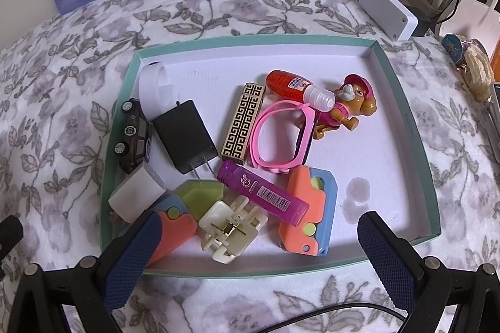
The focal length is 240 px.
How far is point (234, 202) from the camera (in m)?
0.185
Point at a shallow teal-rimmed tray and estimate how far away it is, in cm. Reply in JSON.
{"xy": [403, 99], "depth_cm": 21.2}
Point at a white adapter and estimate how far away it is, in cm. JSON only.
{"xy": [137, 193], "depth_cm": 15.9}
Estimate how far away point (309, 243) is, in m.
0.162
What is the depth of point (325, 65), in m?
0.260
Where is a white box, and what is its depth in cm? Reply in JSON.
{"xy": [386, 9], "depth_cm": 27.6}
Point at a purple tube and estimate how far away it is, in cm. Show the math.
Position in the image: (263, 193)
Edge pixels: (254, 203), (268, 181)
Size in the image = sqrt((268 - 254)**2 + (203 - 181)**2) = 26 px
Actual size ~ 2.0 cm
Distance = focal length * actual size / size in the image = 240 * 2.0 / 26 = 18.5 cm
